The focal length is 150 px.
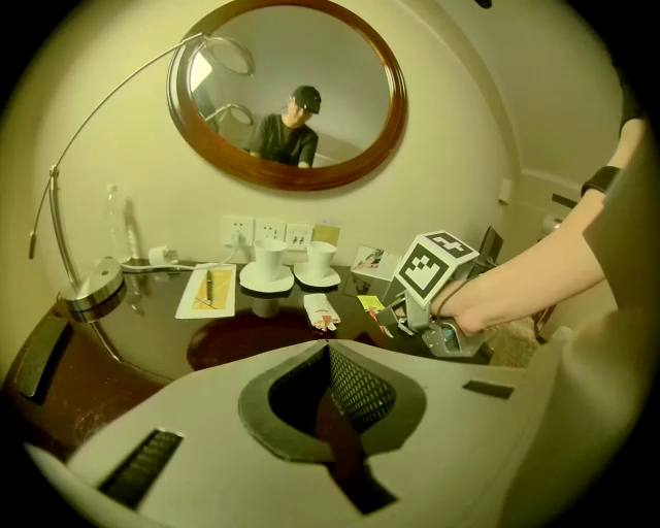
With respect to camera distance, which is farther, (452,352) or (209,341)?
(209,341)

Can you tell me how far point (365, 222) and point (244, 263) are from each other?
0.458m

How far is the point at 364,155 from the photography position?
0.456 meters

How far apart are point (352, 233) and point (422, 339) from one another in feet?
1.379

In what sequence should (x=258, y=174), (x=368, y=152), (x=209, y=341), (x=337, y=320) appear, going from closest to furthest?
(x=209, y=341), (x=337, y=320), (x=258, y=174), (x=368, y=152)

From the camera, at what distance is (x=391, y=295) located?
0.480 meters

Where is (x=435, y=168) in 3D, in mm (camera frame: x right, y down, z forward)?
(545, -457, 619)

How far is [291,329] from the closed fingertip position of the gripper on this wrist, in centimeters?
20.2

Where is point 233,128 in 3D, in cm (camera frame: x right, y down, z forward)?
(-24.0, -34.0, 29.3)

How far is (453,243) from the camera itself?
16.9 cm

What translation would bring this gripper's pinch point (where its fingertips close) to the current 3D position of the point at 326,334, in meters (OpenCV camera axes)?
(-0.009, 0.093, 0.176)

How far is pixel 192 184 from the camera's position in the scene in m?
0.317

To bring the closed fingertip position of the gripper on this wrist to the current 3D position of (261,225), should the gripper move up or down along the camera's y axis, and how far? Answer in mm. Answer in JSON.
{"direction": "up", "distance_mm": 157}

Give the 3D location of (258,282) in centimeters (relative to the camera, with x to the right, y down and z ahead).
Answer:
(-17.3, 5.7, 37.4)

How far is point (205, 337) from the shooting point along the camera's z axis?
8.13 inches

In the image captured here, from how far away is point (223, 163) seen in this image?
0.318 meters

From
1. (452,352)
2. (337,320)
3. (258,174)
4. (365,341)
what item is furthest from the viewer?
(258,174)

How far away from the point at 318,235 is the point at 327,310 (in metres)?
0.287

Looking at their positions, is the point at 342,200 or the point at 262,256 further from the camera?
the point at 342,200

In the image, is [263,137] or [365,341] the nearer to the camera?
[365,341]

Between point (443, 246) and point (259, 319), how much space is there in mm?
326

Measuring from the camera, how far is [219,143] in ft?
0.959

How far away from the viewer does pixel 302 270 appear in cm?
47.7

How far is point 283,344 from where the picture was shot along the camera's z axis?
0.798 ft

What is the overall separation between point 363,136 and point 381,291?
523mm

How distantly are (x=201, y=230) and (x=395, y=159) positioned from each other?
0.721 metres

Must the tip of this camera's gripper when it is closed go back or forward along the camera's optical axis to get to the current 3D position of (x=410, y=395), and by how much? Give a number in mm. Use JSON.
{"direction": "back", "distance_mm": 67}
